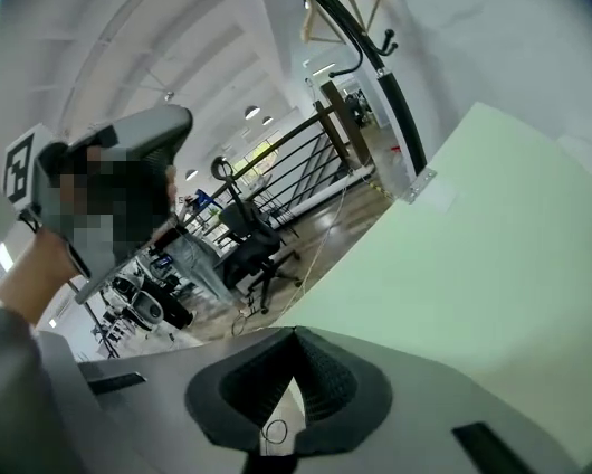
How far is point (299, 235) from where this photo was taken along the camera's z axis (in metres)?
2.027

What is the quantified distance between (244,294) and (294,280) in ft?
1.890

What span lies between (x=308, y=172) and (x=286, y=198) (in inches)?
18.53

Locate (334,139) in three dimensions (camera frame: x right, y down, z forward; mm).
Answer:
(518, -1313, 2087)

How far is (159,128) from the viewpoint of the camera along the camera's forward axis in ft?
0.317

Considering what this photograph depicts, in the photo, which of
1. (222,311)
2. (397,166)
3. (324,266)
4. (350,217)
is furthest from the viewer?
(222,311)

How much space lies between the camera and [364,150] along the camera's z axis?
74.57 inches

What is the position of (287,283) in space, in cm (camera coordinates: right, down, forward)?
(-7.9, 44.2, 157.2)

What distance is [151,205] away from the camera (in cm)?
13.0

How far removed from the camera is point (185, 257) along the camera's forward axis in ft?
4.164

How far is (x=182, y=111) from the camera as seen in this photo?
107mm

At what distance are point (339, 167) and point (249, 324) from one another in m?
2.182

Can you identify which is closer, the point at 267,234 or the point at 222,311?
the point at 267,234

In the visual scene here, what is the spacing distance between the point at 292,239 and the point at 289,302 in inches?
33.74

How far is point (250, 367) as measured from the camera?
0.064 metres

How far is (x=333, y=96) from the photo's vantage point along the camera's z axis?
1581 mm

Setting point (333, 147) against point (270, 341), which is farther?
point (333, 147)
